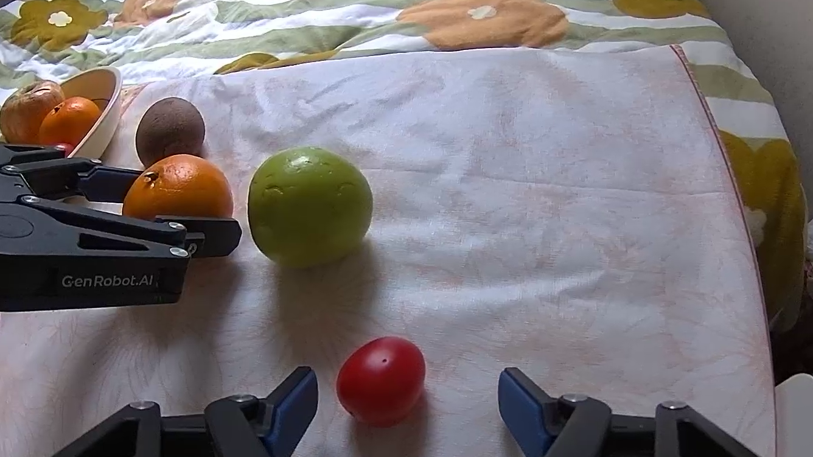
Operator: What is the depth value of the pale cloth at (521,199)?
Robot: I'd say 0.217 metres.
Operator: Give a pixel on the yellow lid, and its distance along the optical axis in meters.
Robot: This photo doesn't show any yellow lid.
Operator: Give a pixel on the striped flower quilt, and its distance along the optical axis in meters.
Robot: (399,11), 0.717 metres
